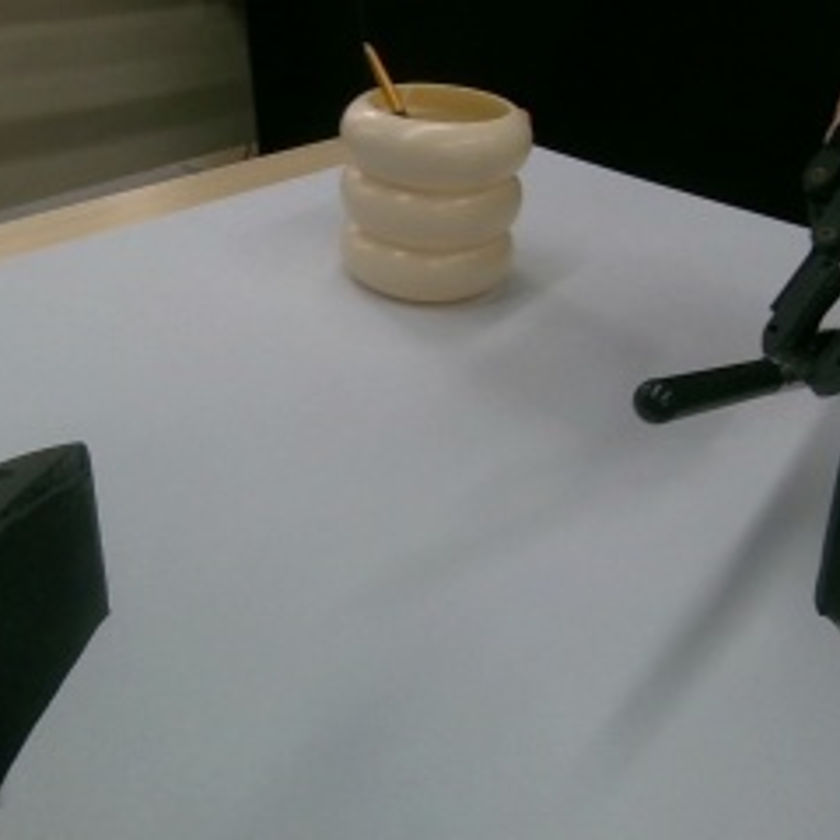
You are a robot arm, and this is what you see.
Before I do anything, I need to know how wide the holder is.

9.8 cm

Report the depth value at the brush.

20.3 cm

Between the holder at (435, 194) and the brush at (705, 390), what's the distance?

22.5 cm

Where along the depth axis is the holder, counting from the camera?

39.1 cm

